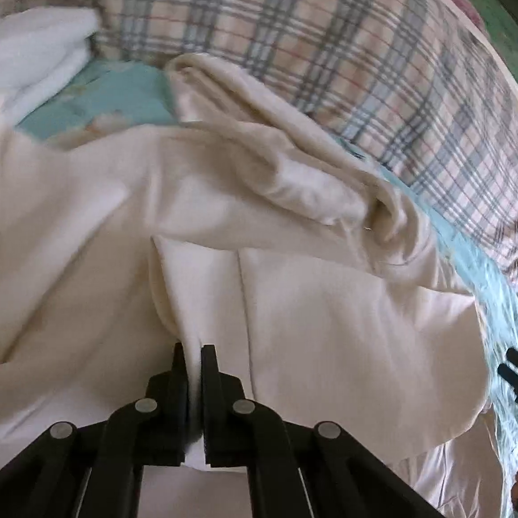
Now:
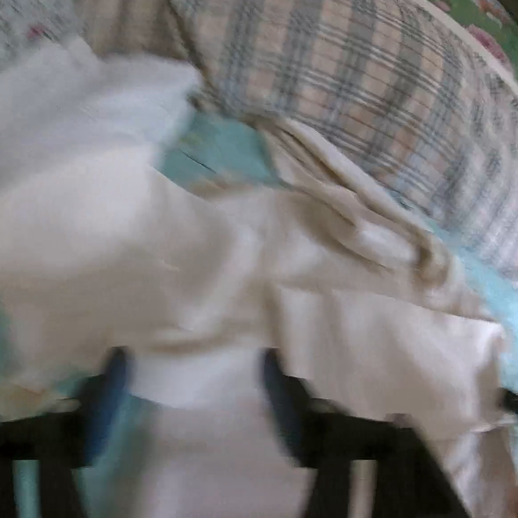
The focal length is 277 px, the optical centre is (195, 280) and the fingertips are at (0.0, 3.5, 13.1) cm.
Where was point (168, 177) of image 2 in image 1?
[24, 130]
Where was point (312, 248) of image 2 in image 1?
[216, 199]
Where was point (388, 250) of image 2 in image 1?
[329, 203]
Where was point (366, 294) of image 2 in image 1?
[294, 258]
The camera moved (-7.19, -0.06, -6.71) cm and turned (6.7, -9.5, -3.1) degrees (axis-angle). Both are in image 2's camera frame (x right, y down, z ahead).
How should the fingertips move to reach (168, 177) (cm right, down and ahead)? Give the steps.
In image 1: (24, 130)
Lens distortion: too large to triangulate
Depth by eye ≈ 29.6 cm
Right of the camera ≈ -3.0 cm
Down from the camera ≈ -11.7 cm
Offset = (right, down, depth) - fingertips = (-3.0, -11.7, 29.6) - (0.0, 3.5, 13.1) = (-3.0, -15.2, 16.5) cm
Would the fingertips close on that exact spot? no
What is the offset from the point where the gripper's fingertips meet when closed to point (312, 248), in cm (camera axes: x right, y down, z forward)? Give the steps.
In image 1: (216, 199)
Lens distortion: too large to triangulate
Depth by eye ≈ 26.3 cm
Right of the camera ≈ 12.0 cm
Down from the camera ≈ -3.3 cm
Offset = (right, down, depth) - fingertips = (12.0, -3.3, 26.3) - (0.0, 3.5, 13.1) = (12.0, -6.8, 13.2) cm
Would the fingertips close on that exact spot? no
